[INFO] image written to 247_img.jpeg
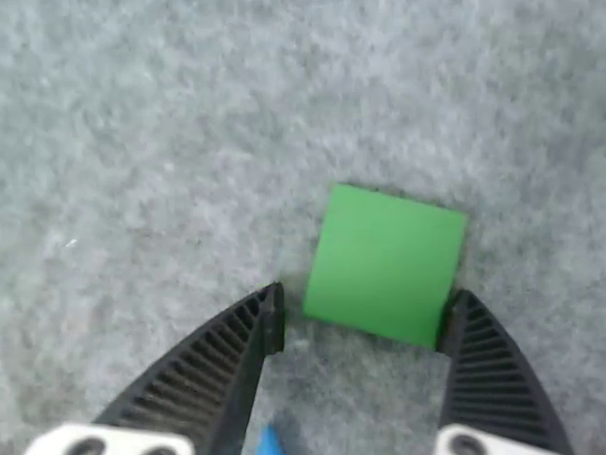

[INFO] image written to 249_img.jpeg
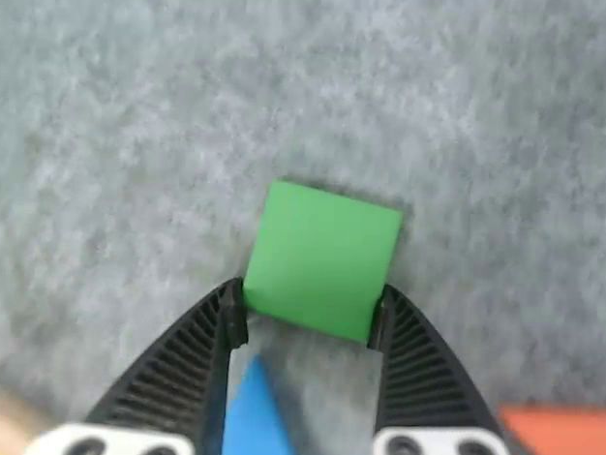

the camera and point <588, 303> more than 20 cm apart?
No.
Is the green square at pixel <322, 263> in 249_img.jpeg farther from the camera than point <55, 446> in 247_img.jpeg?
Yes.
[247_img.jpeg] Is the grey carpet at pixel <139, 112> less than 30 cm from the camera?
Yes.
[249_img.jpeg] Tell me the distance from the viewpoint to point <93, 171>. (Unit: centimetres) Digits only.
12.4
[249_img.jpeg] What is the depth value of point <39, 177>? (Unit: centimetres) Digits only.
12.4
